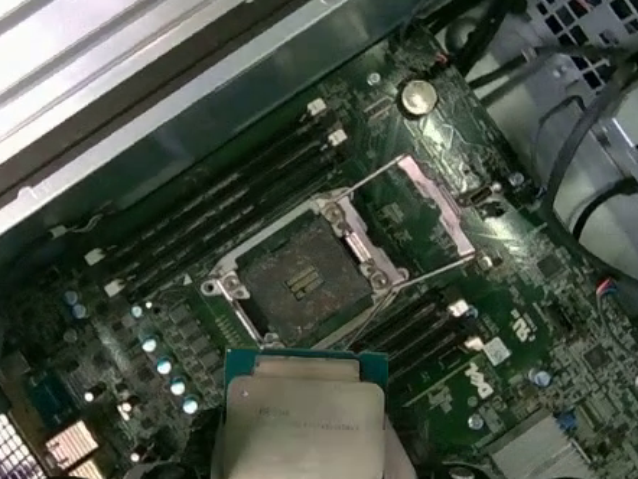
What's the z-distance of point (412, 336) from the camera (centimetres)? The camera is 32.9 cm from point (412, 336).
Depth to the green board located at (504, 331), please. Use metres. It's roughly 0.341 m from the lens.
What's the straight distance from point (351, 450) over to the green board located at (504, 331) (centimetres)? About 20.9 cm.
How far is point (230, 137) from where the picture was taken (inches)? Roughly 12.7 in from the viewpoint.
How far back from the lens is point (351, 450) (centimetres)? Somewhere near 15.6 cm.
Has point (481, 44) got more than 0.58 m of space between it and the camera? no
